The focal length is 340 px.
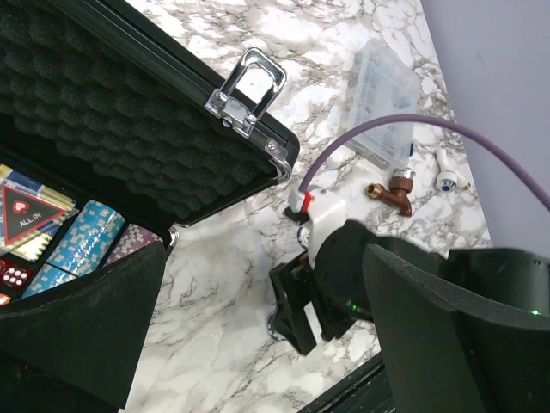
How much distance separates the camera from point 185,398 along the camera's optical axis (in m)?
0.376

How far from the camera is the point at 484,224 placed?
77.0cm

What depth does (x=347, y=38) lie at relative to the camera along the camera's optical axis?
615 mm

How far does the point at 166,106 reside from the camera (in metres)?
0.205

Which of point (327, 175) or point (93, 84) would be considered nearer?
point (93, 84)

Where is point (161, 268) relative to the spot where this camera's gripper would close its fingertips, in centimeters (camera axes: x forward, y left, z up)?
(0.1, 4.6, -0.7)

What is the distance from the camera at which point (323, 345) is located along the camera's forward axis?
48.5 centimetres

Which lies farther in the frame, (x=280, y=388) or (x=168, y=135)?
(x=280, y=388)

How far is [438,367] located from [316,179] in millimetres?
452

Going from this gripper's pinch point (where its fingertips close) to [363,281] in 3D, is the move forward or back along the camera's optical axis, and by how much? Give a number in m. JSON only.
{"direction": "forward", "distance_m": 0.073}

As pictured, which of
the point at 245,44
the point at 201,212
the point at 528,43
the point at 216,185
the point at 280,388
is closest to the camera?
the point at 216,185

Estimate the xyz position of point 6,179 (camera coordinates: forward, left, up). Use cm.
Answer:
(29.5, 24.0, 2.8)

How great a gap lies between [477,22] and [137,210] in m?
0.792

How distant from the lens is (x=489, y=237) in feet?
2.530

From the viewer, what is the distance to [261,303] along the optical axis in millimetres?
444

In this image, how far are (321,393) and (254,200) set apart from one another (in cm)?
28.7

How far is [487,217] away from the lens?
0.788 metres

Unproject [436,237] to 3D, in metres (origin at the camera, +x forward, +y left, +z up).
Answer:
(0.668, -0.318, -0.053)

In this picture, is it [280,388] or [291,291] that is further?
[280,388]

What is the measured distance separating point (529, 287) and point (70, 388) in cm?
25.6

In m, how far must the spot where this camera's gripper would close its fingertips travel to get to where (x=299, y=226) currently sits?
0.347

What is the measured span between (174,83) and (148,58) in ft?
0.051

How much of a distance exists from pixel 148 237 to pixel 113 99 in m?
0.156

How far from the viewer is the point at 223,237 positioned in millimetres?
430

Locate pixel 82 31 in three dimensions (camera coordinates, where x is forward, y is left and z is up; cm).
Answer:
(17.1, 10.1, 9.2)

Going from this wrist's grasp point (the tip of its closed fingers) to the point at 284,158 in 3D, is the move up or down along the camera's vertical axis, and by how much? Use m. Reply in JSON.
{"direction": "up", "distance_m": 0.049}

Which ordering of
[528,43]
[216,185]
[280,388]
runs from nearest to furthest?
[216,185]
[280,388]
[528,43]
